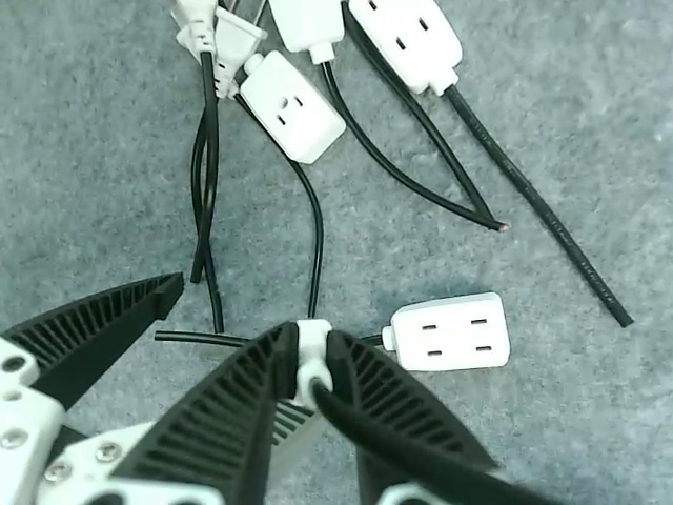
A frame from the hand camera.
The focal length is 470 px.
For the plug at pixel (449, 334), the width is 3.0 centimeters.
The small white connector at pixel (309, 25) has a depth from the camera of 21.3 centimeters.
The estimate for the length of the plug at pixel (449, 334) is 5.6 centimeters.
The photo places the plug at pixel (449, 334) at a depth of 20.9 centimeters.
